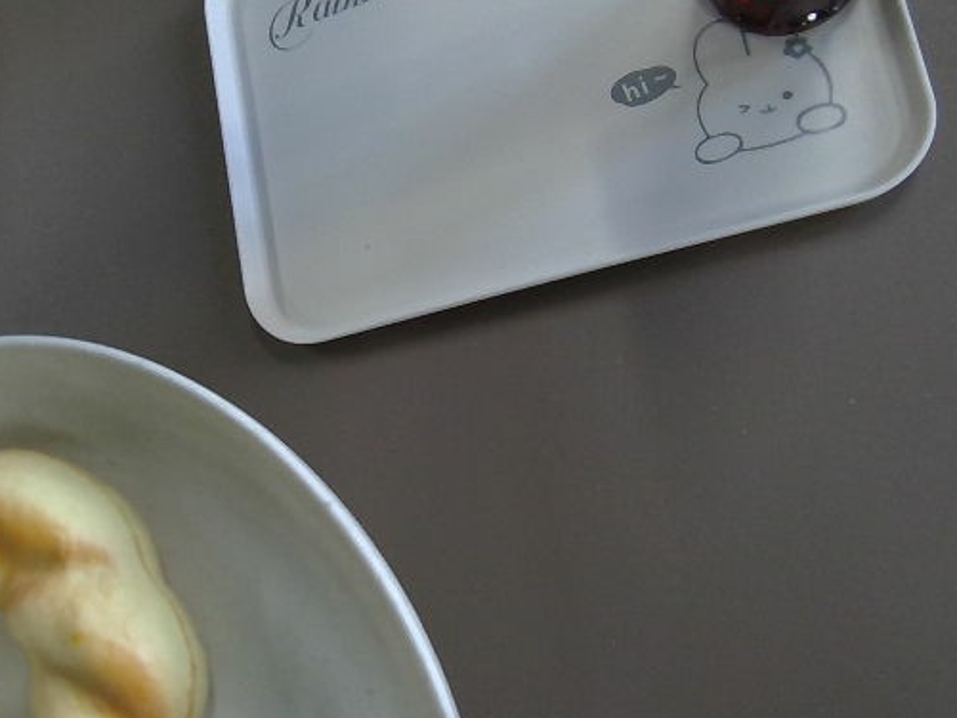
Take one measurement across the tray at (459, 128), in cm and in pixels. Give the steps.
Actual size ≈ 31.3 cm
Edge pixels: (227, 152), (919, 54)
Apparent size = √((919 − 227)² + (152 − 54)²) = 699 px
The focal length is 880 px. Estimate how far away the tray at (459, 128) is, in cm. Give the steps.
Depth = focal length × actual size / apparent size = 880 × 31.3 / 699 = 39.4 cm
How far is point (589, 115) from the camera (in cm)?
39.9
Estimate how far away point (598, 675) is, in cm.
37.4
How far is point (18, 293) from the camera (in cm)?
49.9
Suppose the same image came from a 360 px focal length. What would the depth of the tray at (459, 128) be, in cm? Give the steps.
Depth = focal length × actual size / apparent size = 360 × 31.3 / 699 = 16.1 cm
